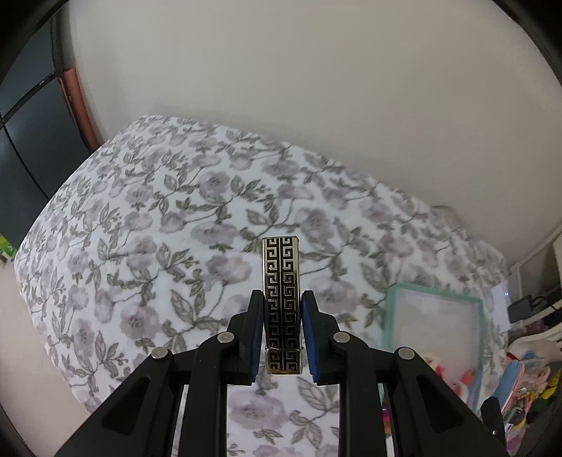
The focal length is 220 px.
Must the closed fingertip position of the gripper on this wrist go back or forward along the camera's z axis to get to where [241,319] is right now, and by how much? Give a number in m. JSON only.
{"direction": "back", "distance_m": 0.040}

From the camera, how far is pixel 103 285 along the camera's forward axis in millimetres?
275

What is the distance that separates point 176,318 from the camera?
0.267 meters

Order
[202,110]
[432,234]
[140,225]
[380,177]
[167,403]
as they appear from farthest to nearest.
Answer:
[202,110] > [380,177] > [432,234] > [140,225] > [167,403]

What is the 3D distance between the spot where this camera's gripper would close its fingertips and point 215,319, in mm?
183

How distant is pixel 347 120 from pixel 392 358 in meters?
0.461

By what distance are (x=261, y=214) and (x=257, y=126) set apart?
289 mm

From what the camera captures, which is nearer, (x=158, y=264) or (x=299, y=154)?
(x=158, y=264)

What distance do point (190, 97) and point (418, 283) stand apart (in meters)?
0.740

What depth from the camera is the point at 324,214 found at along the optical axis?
0.374 meters

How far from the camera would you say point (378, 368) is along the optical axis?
6.1 cm

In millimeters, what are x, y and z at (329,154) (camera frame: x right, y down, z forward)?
(116, -205, 469)

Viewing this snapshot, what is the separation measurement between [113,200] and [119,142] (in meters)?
0.291

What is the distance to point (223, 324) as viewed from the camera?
27.1 cm

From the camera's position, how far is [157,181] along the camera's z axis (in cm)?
39.8

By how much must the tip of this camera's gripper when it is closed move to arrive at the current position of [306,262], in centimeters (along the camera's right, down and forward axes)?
(4.1, -0.3, 19.6)

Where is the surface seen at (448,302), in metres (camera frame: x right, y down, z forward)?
(0.308, 0.110, 0.295)

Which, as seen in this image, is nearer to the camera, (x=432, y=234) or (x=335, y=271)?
(x=335, y=271)

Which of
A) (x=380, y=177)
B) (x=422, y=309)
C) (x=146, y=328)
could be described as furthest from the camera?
(x=380, y=177)

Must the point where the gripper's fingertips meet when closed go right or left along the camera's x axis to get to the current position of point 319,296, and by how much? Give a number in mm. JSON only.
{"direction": "right", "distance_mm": 57}

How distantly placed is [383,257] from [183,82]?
695 millimetres

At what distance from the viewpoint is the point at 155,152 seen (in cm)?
45.3

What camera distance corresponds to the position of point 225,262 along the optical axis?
317mm

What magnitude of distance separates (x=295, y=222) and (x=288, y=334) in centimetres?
26.2

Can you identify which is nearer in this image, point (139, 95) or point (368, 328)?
point (368, 328)

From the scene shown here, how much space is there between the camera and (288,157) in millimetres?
449

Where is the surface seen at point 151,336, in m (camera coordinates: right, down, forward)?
(-0.184, 0.136, 0.249)
